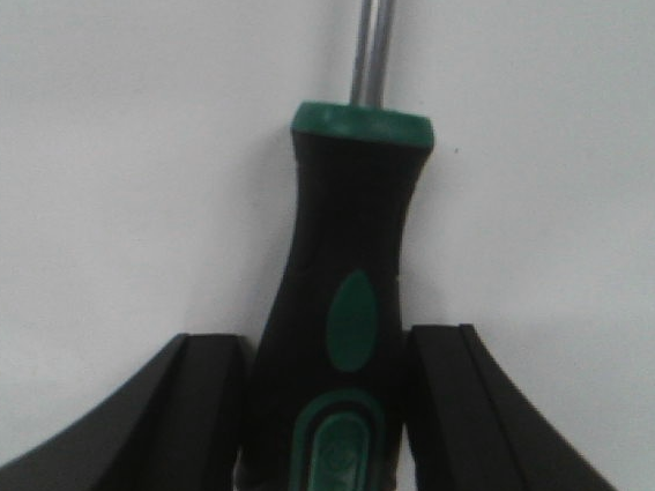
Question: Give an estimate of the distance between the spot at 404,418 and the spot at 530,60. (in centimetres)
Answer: Approximately 7.5 centimetres.

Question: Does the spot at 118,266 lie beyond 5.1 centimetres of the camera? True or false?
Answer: True.

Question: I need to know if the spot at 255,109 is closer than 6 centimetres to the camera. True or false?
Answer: False.

